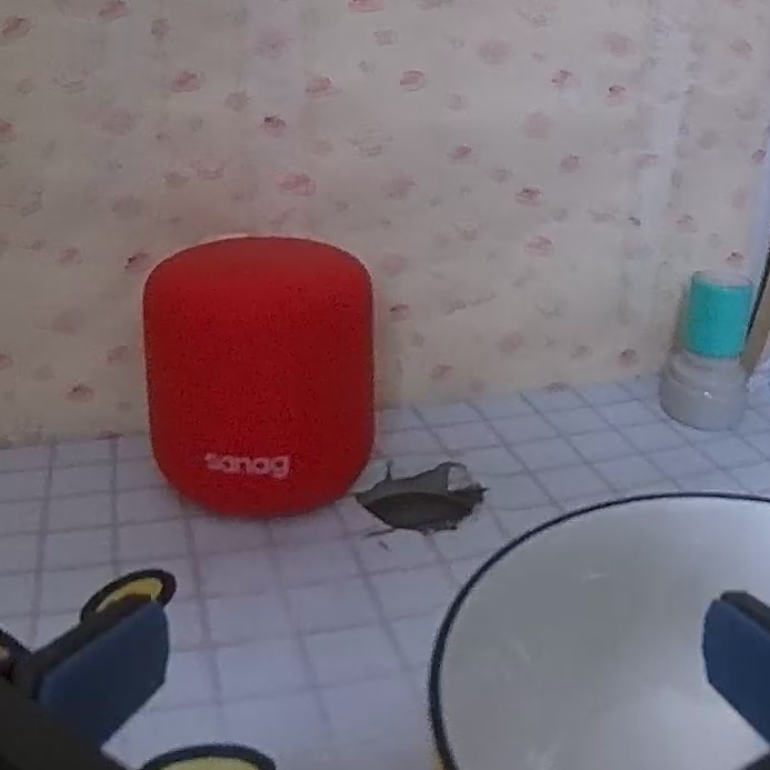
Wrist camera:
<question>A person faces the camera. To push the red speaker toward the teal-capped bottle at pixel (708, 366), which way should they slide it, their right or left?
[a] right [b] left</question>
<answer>b</answer>
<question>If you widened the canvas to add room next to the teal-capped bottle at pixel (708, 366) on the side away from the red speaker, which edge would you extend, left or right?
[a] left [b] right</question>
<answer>b</answer>
